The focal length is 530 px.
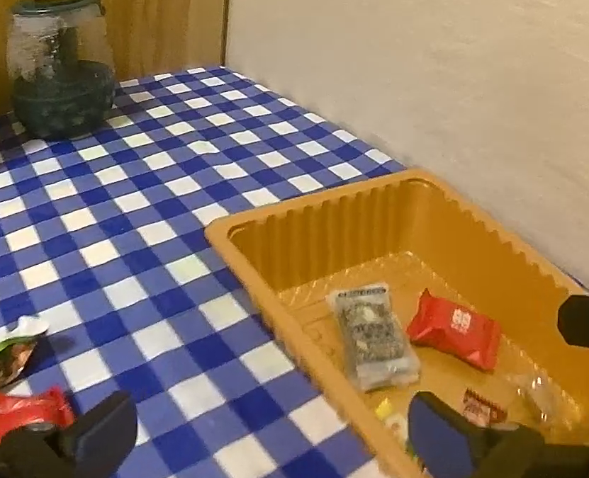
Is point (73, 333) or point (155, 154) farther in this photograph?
point (155, 154)

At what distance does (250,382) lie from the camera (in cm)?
33.2

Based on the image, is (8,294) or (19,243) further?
(19,243)

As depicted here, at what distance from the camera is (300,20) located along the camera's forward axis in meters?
0.638

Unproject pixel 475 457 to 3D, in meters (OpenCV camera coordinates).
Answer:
(0.037, 0.043, 0.096)

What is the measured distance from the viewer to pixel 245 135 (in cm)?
60.2

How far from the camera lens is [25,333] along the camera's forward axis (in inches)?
12.09

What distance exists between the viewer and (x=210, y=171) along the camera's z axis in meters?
0.531

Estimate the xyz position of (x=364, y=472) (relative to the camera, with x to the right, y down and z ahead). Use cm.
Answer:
(4.2, 13.6, 28.5)

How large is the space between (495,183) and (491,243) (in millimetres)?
133

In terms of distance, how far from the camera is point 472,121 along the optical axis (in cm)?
50.0

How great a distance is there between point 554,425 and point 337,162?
357 mm

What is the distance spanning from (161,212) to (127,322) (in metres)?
0.137

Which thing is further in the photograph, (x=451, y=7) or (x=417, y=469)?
(x=451, y=7)

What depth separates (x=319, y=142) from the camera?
0.607 m

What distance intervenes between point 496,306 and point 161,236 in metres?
0.283

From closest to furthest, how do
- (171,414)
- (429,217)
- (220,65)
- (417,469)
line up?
(417,469) < (171,414) < (429,217) < (220,65)

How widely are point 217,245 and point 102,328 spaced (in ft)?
0.344

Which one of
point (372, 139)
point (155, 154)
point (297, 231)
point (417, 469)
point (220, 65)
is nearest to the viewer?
point (417, 469)

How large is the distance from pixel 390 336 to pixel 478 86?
0.280 metres

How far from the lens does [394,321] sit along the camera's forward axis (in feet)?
1.166

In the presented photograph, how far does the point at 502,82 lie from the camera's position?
1.502 feet

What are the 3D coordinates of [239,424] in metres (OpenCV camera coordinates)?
(-0.033, 0.112, 0.306)
